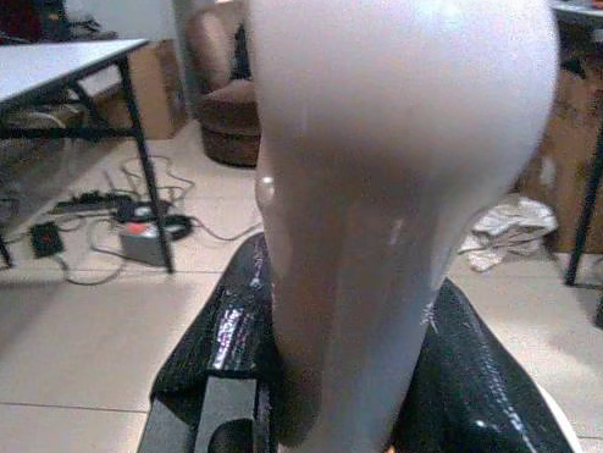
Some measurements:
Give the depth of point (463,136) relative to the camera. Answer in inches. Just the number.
2.3
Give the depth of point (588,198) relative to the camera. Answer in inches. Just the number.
45.2
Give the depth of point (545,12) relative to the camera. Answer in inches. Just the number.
2.4
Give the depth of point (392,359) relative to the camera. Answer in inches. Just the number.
2.4
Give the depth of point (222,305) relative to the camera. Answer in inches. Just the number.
2.7
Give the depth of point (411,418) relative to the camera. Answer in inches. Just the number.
2.8
